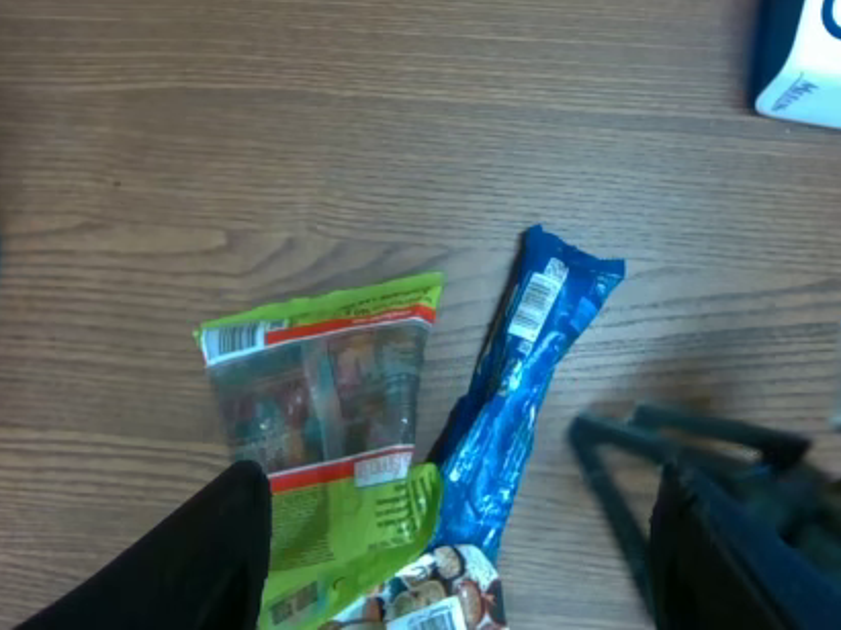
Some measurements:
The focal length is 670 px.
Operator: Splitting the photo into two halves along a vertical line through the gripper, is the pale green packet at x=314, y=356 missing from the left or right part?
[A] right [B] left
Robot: [A]
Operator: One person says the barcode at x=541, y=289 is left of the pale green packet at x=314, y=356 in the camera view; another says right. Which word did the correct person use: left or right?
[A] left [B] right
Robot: [B]
